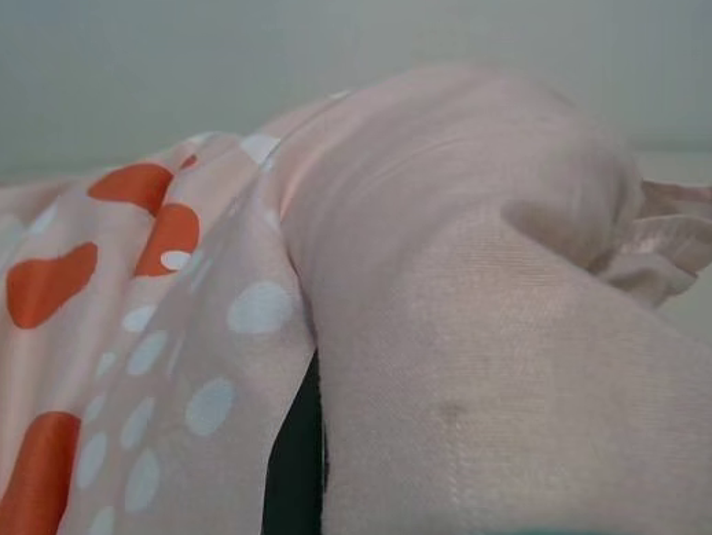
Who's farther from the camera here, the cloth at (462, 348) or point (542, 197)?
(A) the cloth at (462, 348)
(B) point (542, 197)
B
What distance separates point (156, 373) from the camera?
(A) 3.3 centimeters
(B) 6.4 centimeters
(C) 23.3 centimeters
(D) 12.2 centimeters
D
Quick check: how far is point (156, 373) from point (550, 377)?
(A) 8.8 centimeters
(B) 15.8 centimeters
A
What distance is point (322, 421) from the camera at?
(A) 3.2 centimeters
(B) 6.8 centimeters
B
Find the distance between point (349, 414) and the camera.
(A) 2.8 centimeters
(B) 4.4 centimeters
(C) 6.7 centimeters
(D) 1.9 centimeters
C
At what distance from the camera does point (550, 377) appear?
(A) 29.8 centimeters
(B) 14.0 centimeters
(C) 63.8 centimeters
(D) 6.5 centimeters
D
